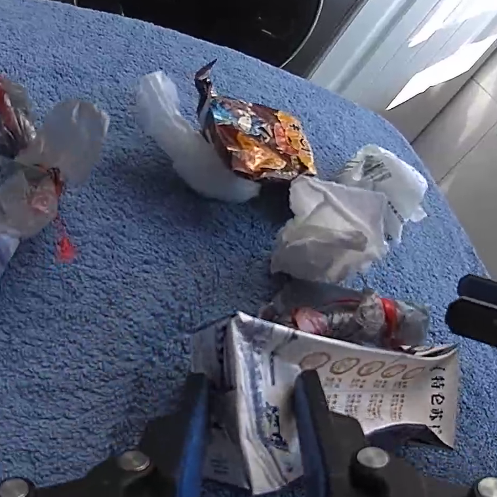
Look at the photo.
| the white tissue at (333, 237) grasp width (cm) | 4.9 |
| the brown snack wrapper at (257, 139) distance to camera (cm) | 21.8 |
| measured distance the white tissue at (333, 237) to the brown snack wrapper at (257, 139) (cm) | 8.1 |
